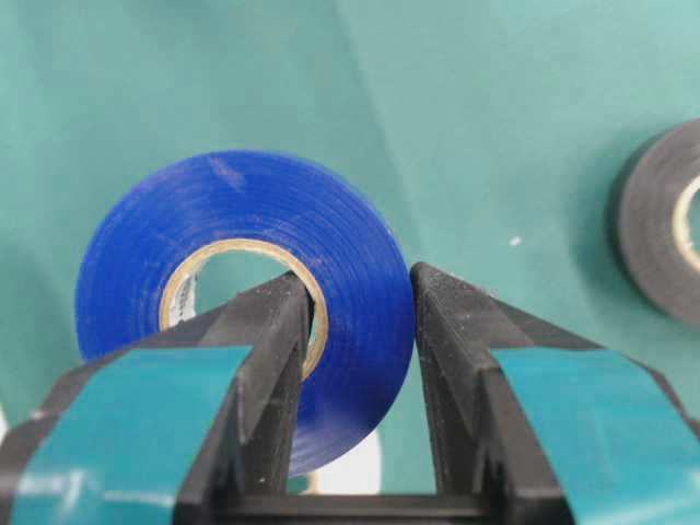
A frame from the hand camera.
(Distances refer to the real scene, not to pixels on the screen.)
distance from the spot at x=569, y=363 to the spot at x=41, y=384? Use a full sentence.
The straight-line distance between the spot at x=569, y=363 and the spot at x=41, y=384 is 0.224 meters.
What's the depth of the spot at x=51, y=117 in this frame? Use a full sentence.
The depth at the spot at x=51, y=117 is 0.254 meters.
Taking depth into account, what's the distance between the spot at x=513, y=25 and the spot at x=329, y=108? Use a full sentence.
Measured point to point, the spot at x=513, y=25 and the spot at x=329, y=108 are 0.069 meters apart.
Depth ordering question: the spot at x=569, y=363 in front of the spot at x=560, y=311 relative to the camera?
Yes
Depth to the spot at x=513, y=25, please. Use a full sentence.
The camera sees the spot at x=513, y=25 at a depth of 0.237 meters.
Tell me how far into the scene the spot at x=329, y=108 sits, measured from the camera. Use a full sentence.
The image puts the spot at x=329, y=108 at a depth of 0.245 meters.
